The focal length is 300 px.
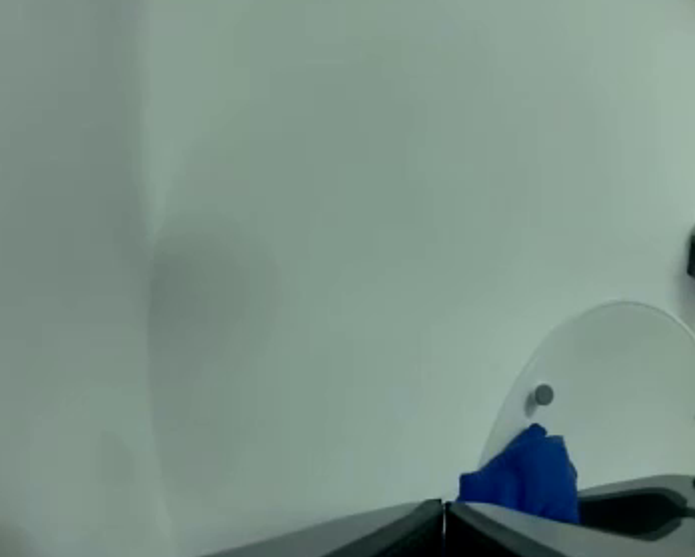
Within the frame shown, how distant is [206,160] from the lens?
18.29 inches

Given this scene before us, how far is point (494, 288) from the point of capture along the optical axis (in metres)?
0.442

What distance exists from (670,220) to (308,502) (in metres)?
0.945

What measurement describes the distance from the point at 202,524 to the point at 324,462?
0.270 meters

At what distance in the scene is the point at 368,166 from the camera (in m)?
0.459

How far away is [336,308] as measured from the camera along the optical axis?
17.50 inches

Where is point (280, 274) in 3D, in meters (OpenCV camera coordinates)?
(-0.095, -0.007, 0.449)

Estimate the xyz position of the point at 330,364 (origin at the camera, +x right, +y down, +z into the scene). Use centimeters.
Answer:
(-2.8, 12.4, 44.0)

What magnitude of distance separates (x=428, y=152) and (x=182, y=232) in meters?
0.378

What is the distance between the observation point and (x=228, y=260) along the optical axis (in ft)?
1.482

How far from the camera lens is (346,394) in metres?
0.437

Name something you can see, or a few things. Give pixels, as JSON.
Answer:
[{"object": "cloth", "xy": [526, 474]}]

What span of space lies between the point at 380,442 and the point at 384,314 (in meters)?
0.206

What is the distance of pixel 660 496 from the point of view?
0.240 feet

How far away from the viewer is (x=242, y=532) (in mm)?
429
